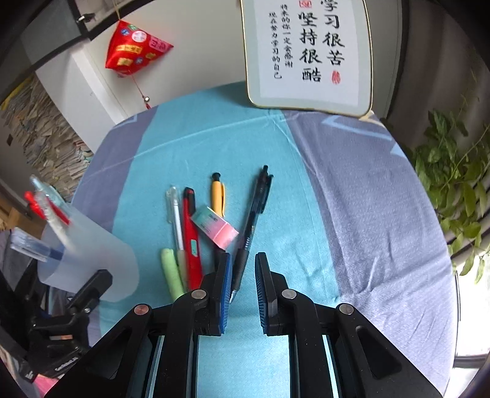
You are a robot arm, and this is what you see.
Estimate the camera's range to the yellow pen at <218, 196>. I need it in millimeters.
It's roughly 190 mm from the lens.
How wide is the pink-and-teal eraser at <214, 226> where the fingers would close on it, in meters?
My estimate is 0.02 m.
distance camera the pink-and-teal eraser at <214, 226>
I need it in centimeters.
Maybe 16 cm.
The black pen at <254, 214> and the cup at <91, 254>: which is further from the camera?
The black pen is the more distant one.
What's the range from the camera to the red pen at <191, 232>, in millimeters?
I'd say 174 mm.
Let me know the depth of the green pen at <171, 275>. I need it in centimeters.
Somewhere near 15 cm.
